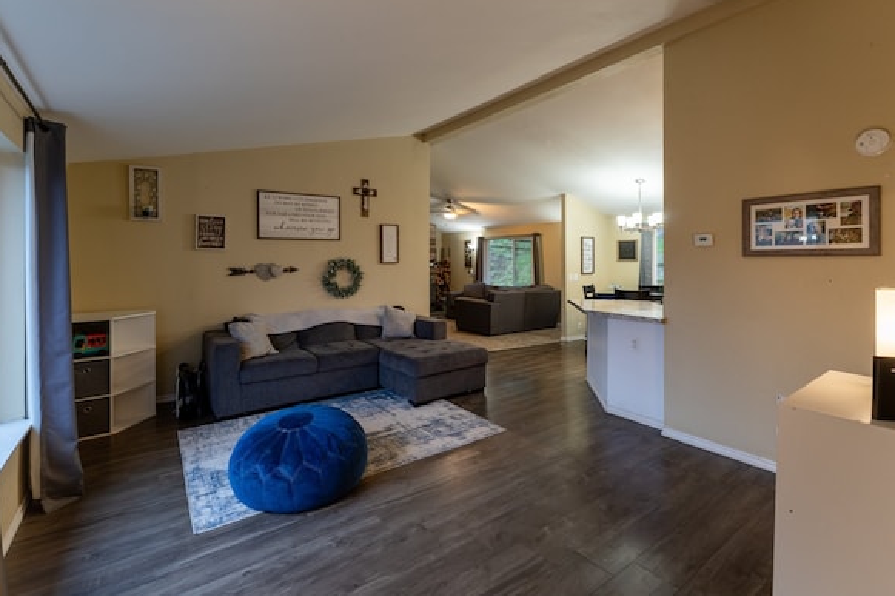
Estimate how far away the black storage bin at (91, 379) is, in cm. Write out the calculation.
Opposite edges: (91, 360), (91, 397)
Physical span ≈ 28.5 cm
Apparent span = 397 − 360 = 37 px
Focal length ≈ 420 px
Distance from the camera = focal length × physical span ÷ apparent span = 420 × 28.5 ÷ 37 = 323.5 cm
